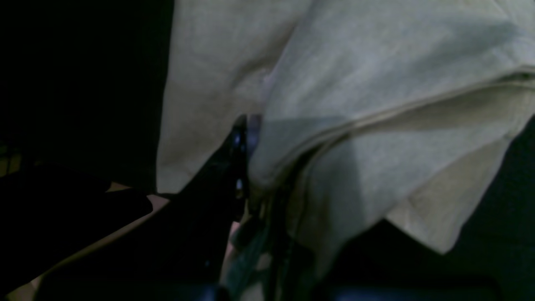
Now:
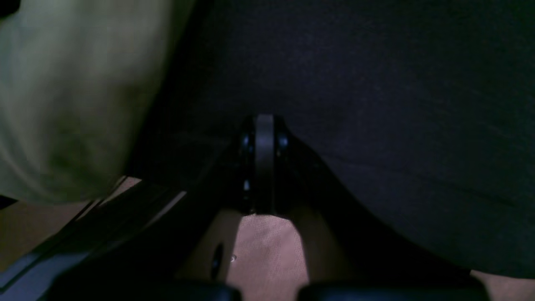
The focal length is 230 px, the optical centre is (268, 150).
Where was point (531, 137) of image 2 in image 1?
out of view
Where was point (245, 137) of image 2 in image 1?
on the gripper
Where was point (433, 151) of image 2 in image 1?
out of view
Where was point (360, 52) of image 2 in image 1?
out of view
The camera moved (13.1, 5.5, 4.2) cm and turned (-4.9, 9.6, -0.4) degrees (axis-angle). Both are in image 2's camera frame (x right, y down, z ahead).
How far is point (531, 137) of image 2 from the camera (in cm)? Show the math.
Match in image 1: out of view, so can't triangulate
Depth: about 14.0 cm
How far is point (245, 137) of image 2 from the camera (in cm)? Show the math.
Match in image 1: it moves with the camera, so can't triangulate
Depth: about 9.3 cm
